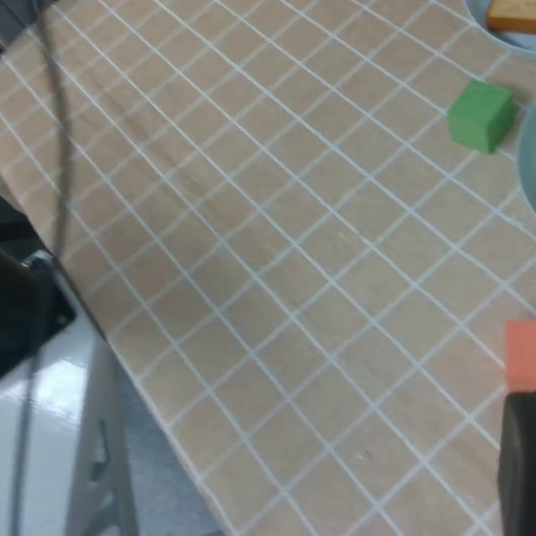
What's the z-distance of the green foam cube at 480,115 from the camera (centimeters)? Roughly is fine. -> about 49 centimeters
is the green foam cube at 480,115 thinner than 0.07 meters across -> yes
